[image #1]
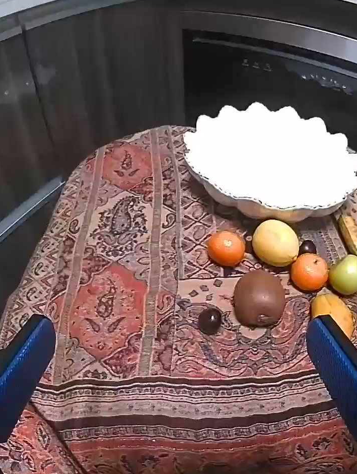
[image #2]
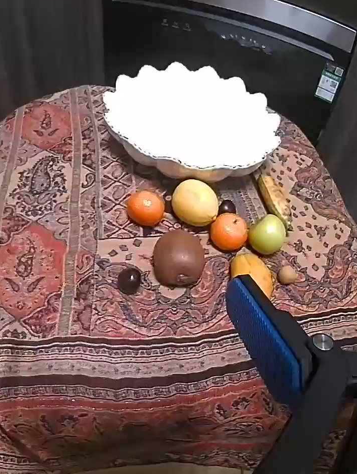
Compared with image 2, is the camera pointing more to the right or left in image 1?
left

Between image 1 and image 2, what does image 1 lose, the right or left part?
right

